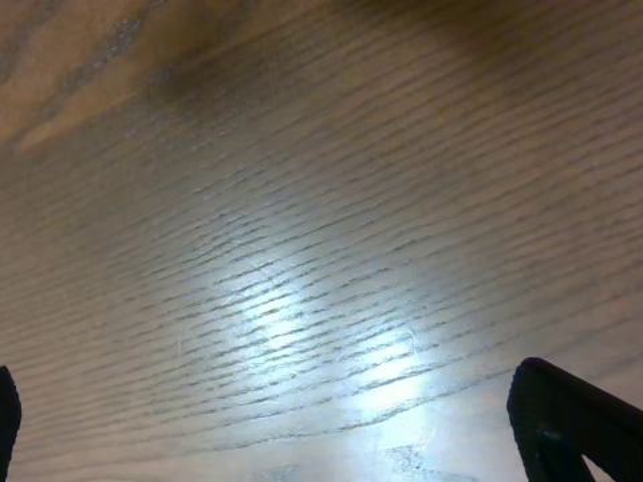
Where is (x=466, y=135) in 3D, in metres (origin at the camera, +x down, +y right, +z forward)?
(-0.035, 0.048, 0.150)

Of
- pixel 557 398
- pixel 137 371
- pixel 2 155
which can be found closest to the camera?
pixel 557 398

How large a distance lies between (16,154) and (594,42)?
0.207m

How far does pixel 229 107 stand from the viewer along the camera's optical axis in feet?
0.495

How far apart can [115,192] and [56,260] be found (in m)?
0.046

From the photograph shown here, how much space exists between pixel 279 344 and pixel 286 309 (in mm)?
18

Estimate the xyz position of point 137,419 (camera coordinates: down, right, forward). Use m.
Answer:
(0.090, -0.092, 0.208)

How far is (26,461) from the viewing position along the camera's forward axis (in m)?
0.228

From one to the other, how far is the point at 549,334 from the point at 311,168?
0.362 feet

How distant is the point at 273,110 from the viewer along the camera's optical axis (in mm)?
150

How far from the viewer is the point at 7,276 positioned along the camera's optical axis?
0.184 m

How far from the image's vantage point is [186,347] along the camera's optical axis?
0.190 metres

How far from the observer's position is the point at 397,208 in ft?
0.526

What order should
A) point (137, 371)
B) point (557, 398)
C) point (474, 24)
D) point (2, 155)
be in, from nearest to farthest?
point (557, 398), point (474, 24), point (2, 155), point (137, 371)

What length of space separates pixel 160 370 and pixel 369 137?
0.140 m

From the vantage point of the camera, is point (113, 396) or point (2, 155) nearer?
point (2, 155)

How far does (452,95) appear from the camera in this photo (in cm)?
14.5

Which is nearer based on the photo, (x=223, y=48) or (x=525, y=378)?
(x=525, y=378)

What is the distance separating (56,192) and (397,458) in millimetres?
190

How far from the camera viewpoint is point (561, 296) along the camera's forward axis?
0.169m

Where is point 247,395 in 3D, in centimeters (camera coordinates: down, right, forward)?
(7.1, -3.4, 19.7)

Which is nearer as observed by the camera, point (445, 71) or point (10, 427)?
point (10, 427)

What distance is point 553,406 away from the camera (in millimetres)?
79
